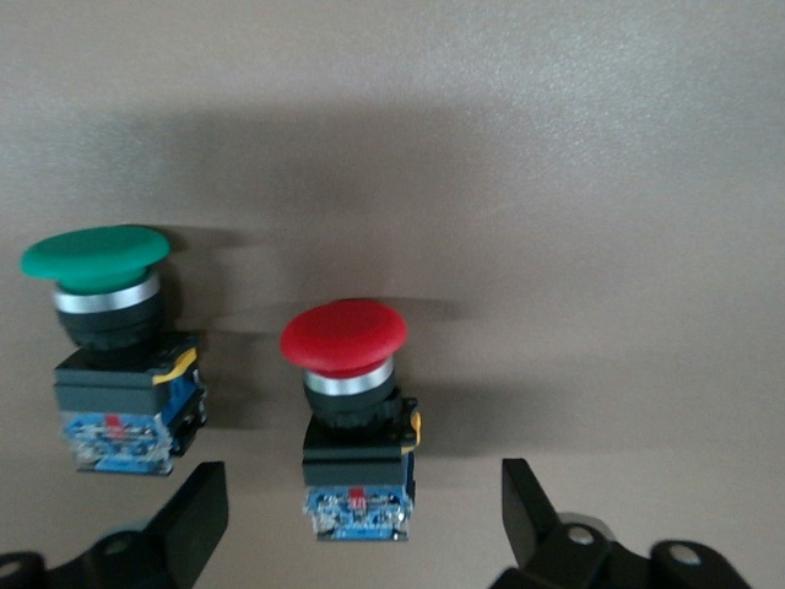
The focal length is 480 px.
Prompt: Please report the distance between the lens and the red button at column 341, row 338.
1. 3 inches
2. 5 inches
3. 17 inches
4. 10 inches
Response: 2.

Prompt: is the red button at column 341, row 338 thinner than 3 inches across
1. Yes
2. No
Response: 1.

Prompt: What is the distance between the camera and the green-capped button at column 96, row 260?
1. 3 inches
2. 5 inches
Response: 2.

